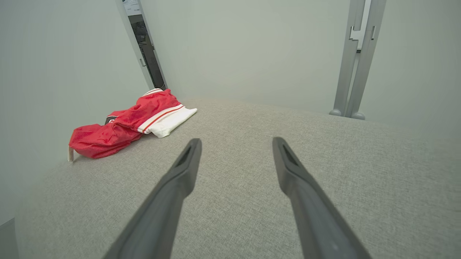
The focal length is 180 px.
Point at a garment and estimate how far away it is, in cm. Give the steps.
Pixel: (157, 114)
Edges: (80, 153), (179, 102)
Span in the image = √((179 - 80)² + (153 - 102)²) = 111 px
True span ≈ 24.6 cm
Distance from the camera = focal length · true span / span in the image = 180 · 24.6 / 111 = 39.9 cm
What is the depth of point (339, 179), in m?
0.216
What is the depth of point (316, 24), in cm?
53.9
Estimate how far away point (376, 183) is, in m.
0.203
